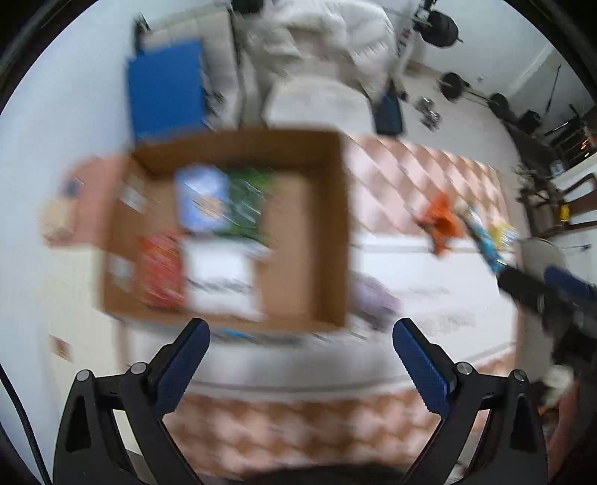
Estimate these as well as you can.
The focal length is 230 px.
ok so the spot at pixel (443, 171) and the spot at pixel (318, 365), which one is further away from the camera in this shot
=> The spot at pixel (443, 171).
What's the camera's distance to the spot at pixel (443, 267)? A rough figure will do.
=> 0.36 meters.
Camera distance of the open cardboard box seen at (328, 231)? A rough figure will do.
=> 0.34 meters.
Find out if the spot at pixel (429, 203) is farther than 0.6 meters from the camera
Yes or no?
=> No.
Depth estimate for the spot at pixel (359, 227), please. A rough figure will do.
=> 0.36 meters.
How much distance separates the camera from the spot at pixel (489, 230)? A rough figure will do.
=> 0.38 meters.
